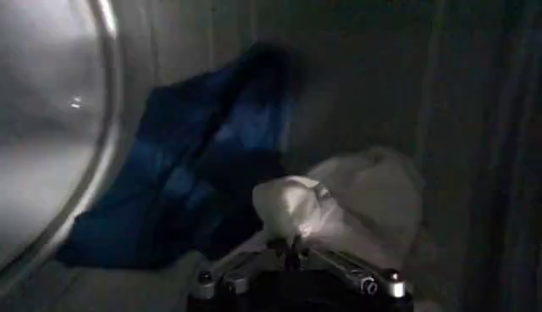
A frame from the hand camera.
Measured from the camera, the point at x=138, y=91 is 13.9 in away.
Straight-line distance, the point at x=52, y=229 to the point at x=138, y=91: 7.6 in.
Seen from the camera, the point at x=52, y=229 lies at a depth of 12.9 in.
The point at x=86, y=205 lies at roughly 13.5 in from the camera.
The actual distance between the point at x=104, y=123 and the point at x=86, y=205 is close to 4.2 in.
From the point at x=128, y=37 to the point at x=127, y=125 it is 4.1 in.
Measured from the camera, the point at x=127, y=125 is 14.0 in away.
